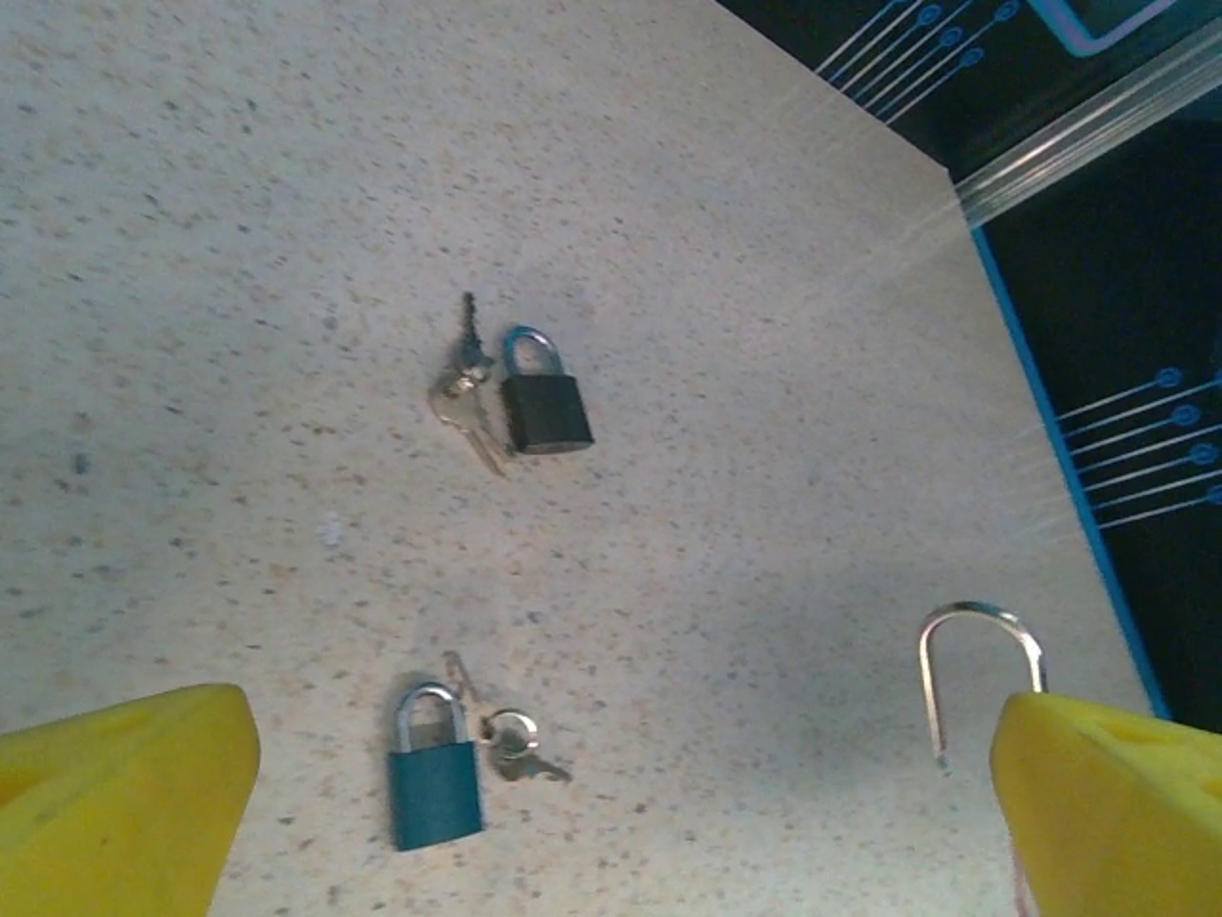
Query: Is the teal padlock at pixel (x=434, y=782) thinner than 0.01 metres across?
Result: no
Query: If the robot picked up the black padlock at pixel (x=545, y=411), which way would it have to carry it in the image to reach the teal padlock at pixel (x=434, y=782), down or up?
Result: down
